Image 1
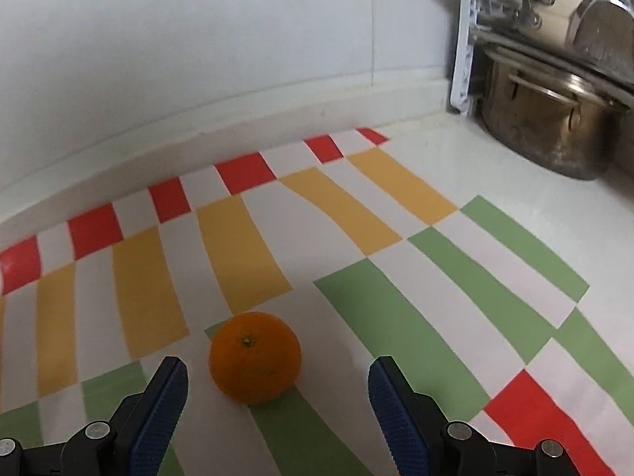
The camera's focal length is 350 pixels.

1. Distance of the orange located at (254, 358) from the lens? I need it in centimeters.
13.6 cm
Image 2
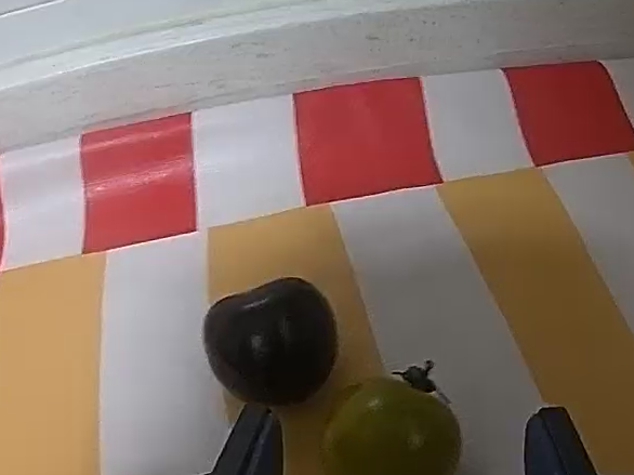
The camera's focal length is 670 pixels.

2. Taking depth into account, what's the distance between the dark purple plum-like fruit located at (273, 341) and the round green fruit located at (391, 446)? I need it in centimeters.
3.6 cm
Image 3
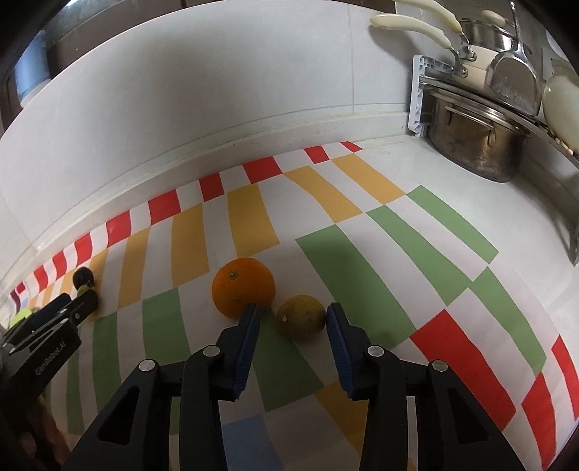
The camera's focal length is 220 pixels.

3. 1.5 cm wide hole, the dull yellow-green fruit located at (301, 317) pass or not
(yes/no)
no
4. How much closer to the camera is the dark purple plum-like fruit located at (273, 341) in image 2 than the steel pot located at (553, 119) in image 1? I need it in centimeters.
10.8 cm
